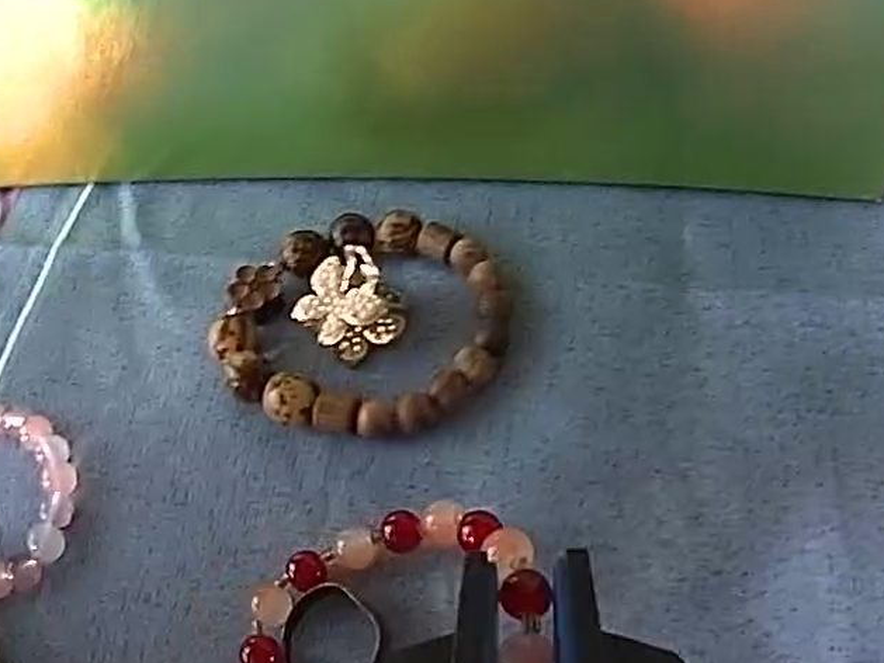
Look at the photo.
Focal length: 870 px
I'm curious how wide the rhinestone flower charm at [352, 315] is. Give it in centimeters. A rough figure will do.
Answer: Around 2 cm across.
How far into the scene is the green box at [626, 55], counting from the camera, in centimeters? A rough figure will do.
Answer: The camera is 18 cm from the green box at [626, 55].
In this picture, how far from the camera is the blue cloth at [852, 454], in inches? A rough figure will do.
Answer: The blue cloth at [852, 454] sits about 7 in away.
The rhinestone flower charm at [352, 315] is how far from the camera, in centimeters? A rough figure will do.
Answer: 18 cm from the camera.
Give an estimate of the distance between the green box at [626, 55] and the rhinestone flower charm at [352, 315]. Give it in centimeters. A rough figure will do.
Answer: Roughly 8 cm.
